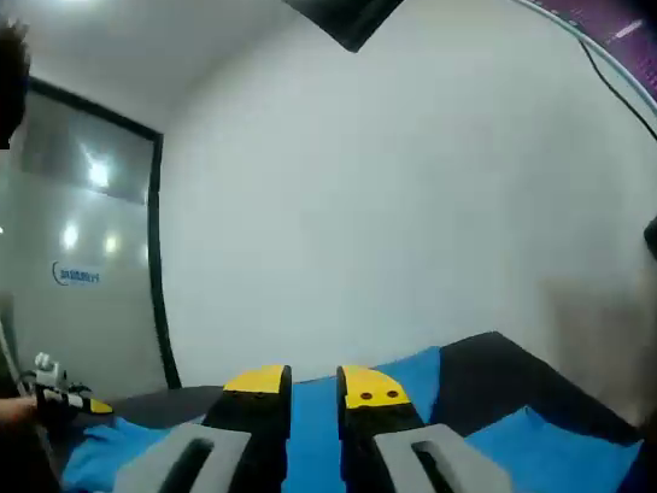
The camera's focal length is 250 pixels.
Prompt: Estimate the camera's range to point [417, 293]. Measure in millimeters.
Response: 625 mm

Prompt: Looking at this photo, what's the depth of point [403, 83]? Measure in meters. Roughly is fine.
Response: 0.71 m

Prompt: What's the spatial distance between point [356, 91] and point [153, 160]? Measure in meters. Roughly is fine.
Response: 1.30 m

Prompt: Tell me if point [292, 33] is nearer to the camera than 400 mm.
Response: no

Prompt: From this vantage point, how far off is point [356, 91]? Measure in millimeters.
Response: 785 mm

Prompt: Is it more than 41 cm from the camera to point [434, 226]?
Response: yes

